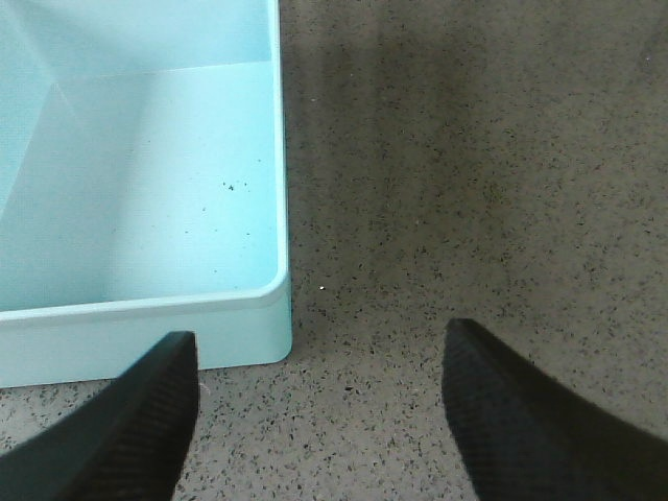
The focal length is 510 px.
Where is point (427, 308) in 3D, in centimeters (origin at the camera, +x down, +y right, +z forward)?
(5.3, 6.0, 33.2)

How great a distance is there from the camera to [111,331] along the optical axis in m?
0.247

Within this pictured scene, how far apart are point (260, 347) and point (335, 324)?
6.4cm

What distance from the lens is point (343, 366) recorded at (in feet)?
1.023

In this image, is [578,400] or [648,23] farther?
[648,23]

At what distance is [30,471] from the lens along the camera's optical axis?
0.065 metres

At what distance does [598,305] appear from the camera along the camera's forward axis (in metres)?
0.327

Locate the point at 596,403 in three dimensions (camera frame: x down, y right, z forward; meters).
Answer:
(0.099, 0.148, 0.291)

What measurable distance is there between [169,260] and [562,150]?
31.0cm

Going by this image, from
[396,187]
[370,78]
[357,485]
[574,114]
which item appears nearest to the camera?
[357,485]

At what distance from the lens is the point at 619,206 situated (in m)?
0.371

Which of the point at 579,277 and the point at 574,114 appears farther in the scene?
the point at 574,114

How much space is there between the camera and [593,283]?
337 mm

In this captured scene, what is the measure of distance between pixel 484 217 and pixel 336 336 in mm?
141

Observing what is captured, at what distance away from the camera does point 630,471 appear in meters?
0.063

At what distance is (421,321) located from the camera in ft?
1.073

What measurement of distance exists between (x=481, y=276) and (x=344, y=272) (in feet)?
0.301

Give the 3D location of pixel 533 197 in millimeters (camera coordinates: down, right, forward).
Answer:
(-22, 147, 380)

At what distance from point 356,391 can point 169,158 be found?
0.244m

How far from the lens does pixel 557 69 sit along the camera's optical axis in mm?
463

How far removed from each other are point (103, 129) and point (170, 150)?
0.069 meters

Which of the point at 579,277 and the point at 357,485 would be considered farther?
the point at 579,277

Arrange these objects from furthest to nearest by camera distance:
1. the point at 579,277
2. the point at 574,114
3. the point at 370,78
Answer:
1. the point at 370,78
2. the point at 574,114
3. the point at 579,277
